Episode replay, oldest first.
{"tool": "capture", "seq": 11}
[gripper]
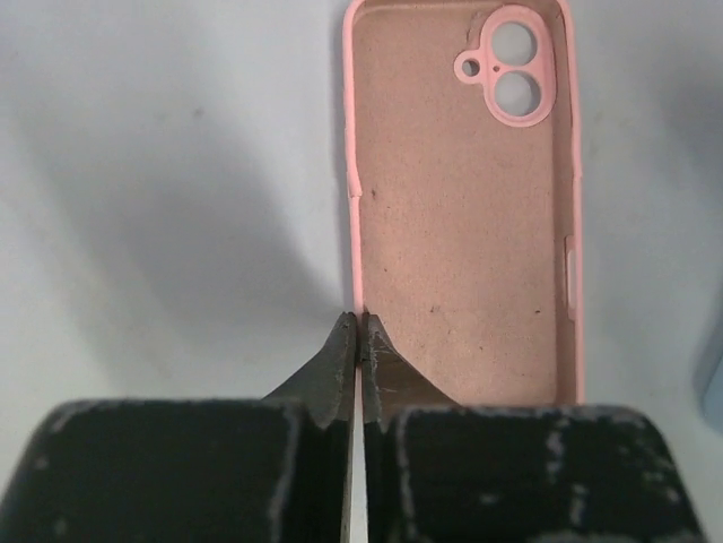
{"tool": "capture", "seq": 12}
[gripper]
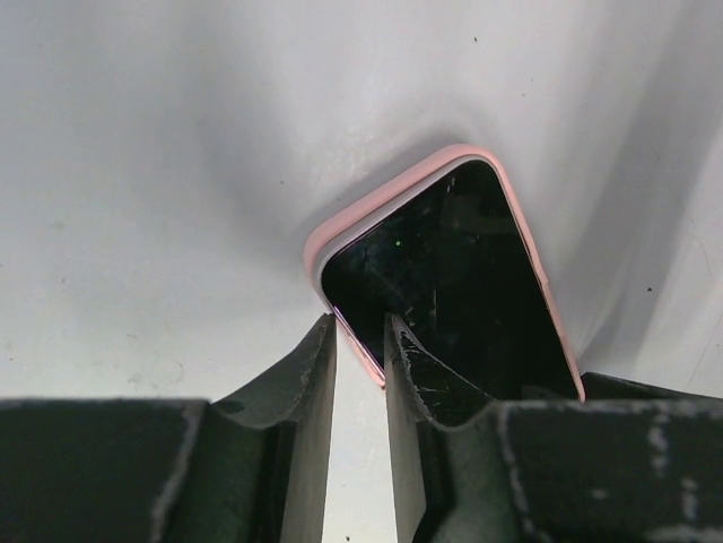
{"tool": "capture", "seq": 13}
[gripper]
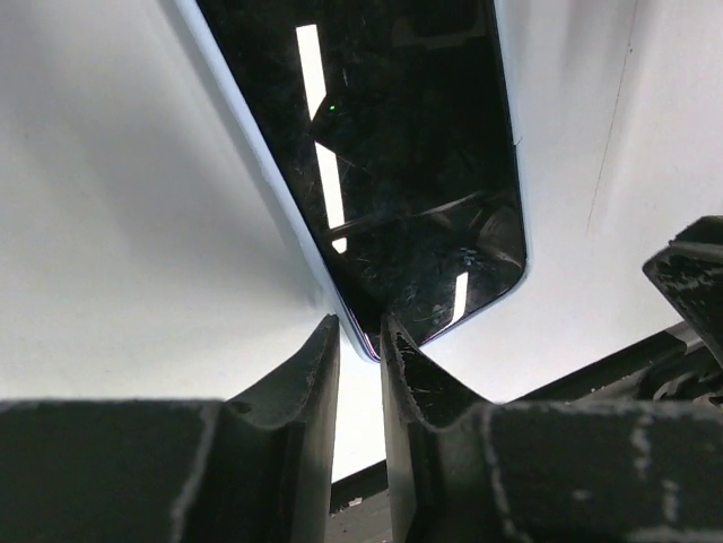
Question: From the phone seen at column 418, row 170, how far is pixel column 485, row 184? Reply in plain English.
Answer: 28 millimetres or so.

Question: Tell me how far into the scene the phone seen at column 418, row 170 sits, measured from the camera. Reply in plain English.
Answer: Looks like 132 millimetres.

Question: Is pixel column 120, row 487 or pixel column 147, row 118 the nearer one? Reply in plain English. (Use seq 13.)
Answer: Pretty sure it's pixel column 120, row 487.

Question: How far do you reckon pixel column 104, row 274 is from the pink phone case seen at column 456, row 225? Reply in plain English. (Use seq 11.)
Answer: I'd say 121 millimetres.

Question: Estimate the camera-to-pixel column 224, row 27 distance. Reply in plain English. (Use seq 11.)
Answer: Estimated at 145 millimetres.

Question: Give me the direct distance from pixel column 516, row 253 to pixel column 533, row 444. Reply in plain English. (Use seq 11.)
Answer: Roughly 132 millimetres in a straight line.

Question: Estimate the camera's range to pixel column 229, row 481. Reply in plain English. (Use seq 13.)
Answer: Roughly 40 millimetres from the viewpoint.

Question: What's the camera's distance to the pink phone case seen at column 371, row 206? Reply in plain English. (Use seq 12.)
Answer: The camera is 142 millimetres from the pink phone case seen at column 371, row 206.

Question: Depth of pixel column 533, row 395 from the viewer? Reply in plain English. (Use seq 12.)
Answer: About 177 millimetres.

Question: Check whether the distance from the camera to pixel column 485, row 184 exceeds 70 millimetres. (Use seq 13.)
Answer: yes

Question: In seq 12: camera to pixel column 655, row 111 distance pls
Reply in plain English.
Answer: Close to 163 millimetres.

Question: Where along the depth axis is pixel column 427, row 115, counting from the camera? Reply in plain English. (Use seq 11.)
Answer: 151 millimetres or so.

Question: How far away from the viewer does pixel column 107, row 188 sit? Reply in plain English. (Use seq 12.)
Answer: Roughly 125 millimetres from the viewpoint.

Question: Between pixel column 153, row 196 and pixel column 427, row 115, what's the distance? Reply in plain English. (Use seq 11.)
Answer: About 97 millimetres.

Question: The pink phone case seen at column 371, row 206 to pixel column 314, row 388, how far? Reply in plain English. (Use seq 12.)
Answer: I get 70 millimetres.

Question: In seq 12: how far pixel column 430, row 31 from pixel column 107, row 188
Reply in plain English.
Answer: I'd say 106 millimetres.

